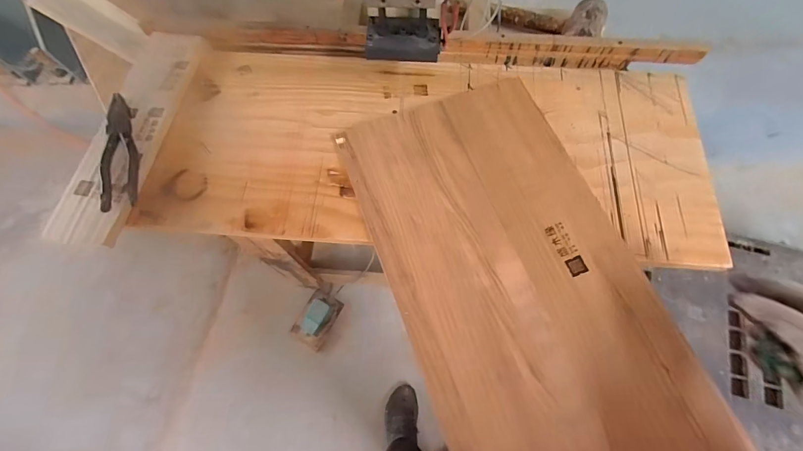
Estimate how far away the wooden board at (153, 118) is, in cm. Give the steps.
Edges: (189, 35), (74, 244)
Actual size ≈ 35.5 cm
Size in the image = √((189 - 74)² + (244 - 35)²) = 239 px
Focal length ≈ 360 px
Distance = focal length · actual size / size in the image = 360 · 35.5 / 239 = 53.5 cm
